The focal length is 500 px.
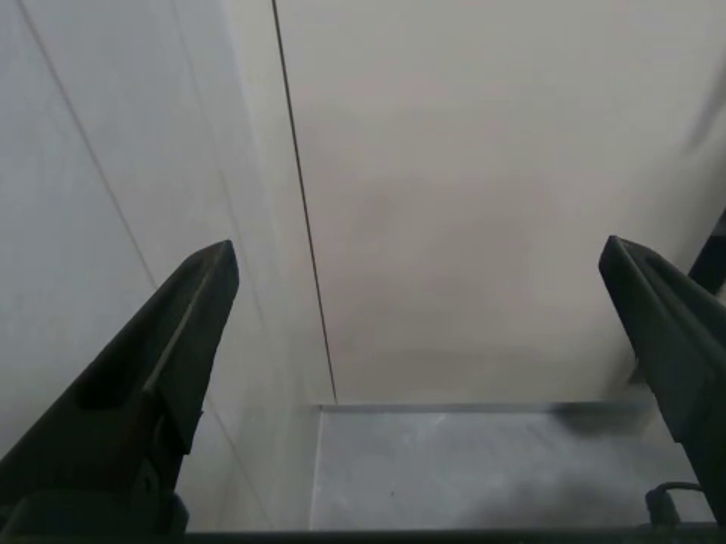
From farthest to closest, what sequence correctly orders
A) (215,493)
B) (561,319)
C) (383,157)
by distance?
(561,319) → (383,157) → (215,493)

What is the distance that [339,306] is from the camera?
57.1cm

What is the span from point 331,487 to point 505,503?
0.816 ft

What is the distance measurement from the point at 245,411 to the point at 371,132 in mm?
253

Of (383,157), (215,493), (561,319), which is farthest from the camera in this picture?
(561,319)

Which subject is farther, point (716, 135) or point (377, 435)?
point (377, 435)

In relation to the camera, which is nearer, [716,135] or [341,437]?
[716,135]

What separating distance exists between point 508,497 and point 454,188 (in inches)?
18.89

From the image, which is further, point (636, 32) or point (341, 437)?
point (341, 437)

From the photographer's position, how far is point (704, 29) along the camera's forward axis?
35.9 cm

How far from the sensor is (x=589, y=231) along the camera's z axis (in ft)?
1.612

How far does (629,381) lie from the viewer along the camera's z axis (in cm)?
67.7

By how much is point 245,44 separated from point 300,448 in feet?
1.499

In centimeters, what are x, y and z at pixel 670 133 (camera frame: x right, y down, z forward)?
(26.9, -12.1, 41.7)

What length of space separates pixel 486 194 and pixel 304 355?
0.313 m

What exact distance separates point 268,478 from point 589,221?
0.396m

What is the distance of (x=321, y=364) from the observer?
2.116ft

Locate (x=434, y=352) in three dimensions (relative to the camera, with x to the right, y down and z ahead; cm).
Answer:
(9.2, 10.4, 62.8)

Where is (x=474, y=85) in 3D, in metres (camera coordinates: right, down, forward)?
(0.089, -0.149, 0.390)

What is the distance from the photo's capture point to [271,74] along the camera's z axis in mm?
389

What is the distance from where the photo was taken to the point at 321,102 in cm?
40.3

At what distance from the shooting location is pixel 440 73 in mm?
384

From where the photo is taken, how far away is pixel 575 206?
18.55 inches
